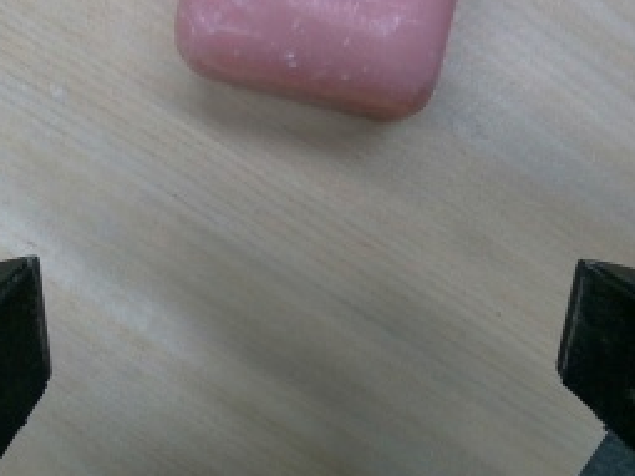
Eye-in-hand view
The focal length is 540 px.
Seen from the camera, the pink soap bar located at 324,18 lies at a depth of 10.2 centimetres.
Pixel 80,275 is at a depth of 12.9 centimetres.
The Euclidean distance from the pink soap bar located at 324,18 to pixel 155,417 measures 10.2 centimetres.
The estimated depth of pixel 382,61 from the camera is 10.5 centimetres.
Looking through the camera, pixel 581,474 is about 14.6 centimetres away.
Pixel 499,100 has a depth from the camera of 13.6 centimetres.
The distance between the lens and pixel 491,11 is 13.4 centimetres.
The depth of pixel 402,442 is 14.0 centimetres.
